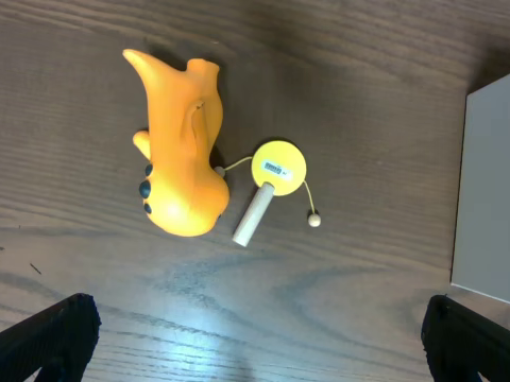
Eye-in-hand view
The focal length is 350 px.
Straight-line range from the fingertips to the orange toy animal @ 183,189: 169mm.
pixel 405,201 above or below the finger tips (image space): Above.
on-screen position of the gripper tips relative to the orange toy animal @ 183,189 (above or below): Below.
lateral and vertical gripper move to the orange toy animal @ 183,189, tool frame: Left 52mm, down 37mm.
